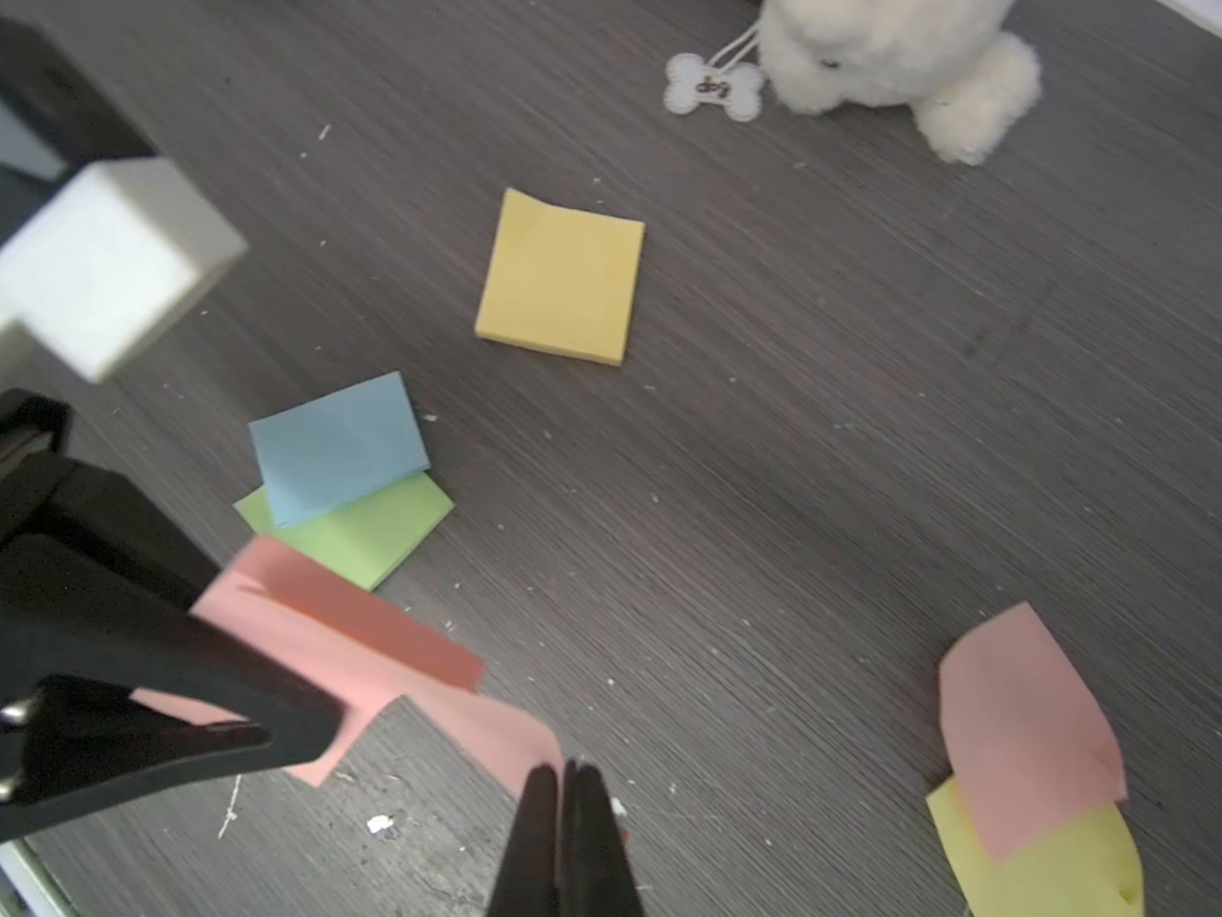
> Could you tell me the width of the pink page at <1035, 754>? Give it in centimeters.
About 6.5 cm
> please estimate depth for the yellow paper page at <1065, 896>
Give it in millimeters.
About 244 mm
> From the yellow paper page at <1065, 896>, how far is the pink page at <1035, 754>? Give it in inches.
About 2.1 in
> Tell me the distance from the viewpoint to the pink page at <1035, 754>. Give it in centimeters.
About 24.8 cm
